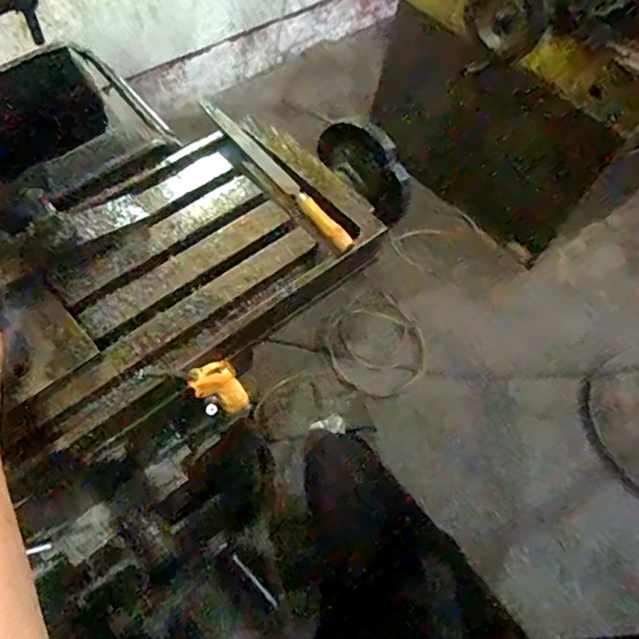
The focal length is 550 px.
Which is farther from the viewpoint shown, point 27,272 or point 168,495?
point 168,495

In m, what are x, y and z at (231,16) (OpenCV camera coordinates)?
(-0.307, -1.032, 1.876)

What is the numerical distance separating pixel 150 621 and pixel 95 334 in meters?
0.321

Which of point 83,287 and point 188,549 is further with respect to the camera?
point 188,549

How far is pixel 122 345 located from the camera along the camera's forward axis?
495 mm

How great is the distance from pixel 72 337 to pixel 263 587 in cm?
37.4

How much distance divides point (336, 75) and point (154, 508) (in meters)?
1.951

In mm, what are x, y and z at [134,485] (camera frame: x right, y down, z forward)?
(-214, 193, 607)

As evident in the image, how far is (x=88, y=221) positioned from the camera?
52.0 cm

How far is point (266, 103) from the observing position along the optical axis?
220.0 cm

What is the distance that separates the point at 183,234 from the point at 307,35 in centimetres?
190.6

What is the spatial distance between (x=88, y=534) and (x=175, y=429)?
0.484 ft

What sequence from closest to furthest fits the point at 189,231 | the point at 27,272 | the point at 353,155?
the point at 27,272 < the point at 189,231 < the point at 353,155

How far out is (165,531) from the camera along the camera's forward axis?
0.610m

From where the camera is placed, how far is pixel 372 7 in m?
2.306

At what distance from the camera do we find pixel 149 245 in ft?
1.849

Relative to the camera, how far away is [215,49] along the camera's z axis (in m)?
1.924

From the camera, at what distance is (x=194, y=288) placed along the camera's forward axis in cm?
54.6

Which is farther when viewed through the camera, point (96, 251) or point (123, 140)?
point (123, 140)

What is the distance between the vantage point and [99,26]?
5.122ft

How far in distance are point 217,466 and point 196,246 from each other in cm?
27.8

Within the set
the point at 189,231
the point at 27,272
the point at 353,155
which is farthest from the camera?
the point at 353,155

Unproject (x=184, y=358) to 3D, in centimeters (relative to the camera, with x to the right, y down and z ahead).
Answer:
(-13.3, 3.9, 52.3)
